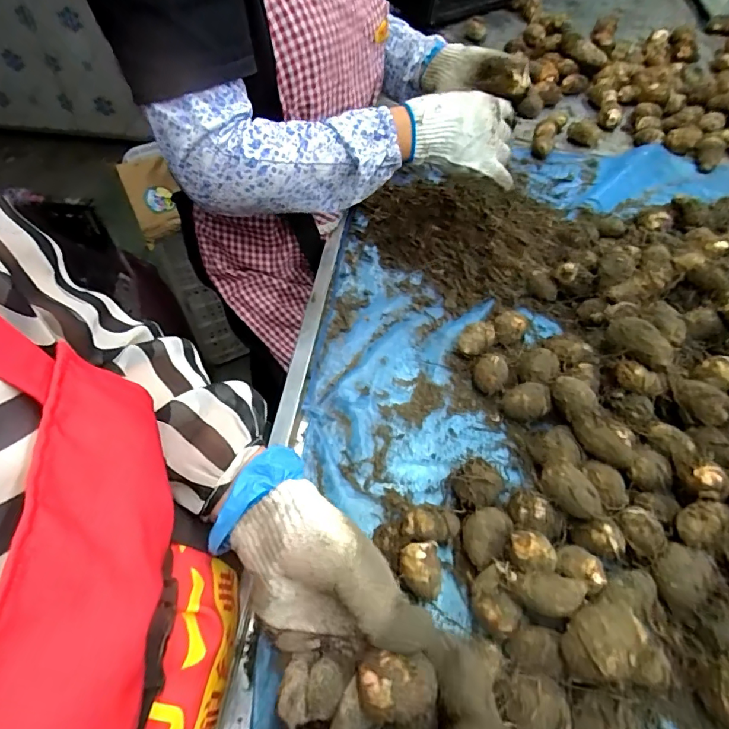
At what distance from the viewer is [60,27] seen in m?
1.718

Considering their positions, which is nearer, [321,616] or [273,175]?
[321,616]

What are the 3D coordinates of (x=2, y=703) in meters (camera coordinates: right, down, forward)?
(-0.114, 0.106, 0.149)

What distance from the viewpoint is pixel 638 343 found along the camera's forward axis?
489 mm

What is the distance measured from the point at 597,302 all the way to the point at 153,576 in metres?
0.536

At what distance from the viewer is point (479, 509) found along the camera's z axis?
43.8 cm

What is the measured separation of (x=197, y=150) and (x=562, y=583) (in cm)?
48.2

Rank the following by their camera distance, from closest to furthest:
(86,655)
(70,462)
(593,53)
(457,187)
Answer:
(86,655), (70,462), (457,187), (593,53)

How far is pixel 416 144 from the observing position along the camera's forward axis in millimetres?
490

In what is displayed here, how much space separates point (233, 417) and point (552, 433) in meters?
0.316

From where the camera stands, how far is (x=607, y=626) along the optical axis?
0.360 meters

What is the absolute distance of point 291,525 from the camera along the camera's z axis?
0.966 feet

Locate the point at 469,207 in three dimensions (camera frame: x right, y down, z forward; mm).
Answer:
(149, -226, 677)

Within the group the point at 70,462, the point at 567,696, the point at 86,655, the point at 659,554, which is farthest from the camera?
the point at 659,554

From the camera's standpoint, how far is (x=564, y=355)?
0.536 metres

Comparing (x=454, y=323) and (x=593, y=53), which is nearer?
(x=454, y=323)

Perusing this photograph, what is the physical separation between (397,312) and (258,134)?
26.1cm

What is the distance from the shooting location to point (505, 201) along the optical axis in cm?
71.9

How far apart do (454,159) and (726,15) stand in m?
1.074

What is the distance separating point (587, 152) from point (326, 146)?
569 mm

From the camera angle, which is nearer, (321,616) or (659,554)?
(321,616)

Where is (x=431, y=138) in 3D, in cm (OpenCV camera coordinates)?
(7.0, -24.0, 49.1)

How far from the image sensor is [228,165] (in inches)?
17.27
